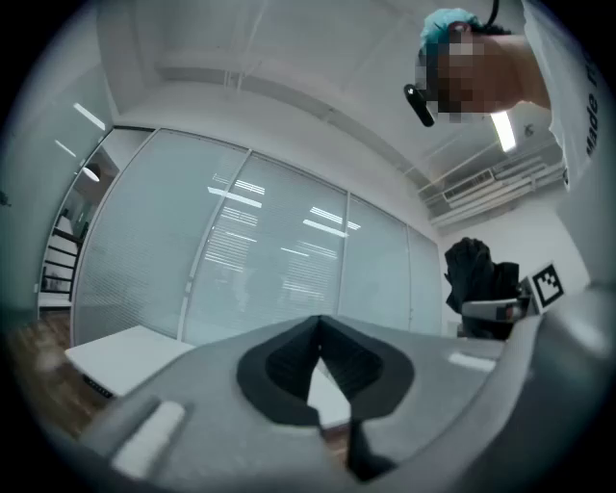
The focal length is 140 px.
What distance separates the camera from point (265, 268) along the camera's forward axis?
45.42 inches

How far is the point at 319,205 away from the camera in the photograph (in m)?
1.58

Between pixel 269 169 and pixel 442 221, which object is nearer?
pixel 269 169

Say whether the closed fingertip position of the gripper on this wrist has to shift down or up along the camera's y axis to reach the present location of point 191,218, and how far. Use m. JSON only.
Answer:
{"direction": "up", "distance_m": 0.279}

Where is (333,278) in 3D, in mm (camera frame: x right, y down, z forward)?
(227, 330, 1419)

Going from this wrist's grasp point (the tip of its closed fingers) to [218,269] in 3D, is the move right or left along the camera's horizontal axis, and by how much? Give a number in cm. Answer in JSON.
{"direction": "left", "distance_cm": 71.2}

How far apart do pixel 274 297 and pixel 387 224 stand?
73.08 inches

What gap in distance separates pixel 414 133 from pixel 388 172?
35.33 inches

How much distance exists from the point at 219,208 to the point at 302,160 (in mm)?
1149

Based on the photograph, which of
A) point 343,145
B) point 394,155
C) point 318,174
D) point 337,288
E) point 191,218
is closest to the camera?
point 191,218

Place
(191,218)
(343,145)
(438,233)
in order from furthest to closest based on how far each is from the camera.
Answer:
(438,233)
(343,145)
(191,218)

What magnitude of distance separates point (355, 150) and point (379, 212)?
1.22 m

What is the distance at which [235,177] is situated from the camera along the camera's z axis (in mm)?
1216

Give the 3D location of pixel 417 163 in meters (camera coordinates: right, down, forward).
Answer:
(2.176, -1.693, 2.340)

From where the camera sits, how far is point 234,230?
3.664ft

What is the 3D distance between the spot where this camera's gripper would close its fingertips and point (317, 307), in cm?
126.3

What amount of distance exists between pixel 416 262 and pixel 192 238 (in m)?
2.97

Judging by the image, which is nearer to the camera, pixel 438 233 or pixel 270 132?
pixel 270 132

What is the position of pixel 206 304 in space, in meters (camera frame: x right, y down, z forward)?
(-0.759, 0.430, 0.882)

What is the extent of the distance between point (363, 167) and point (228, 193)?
2.08 meters

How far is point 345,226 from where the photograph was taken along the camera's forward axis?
5.446ft

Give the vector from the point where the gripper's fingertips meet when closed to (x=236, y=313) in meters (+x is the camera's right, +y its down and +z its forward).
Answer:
(-0.566, 0.454, 0.851)

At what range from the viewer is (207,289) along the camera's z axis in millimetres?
915

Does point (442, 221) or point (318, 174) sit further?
point (442, 221)

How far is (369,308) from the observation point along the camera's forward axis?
152.2 centimetres

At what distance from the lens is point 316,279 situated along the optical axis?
1333 mm

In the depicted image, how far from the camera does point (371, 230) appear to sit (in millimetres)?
1839
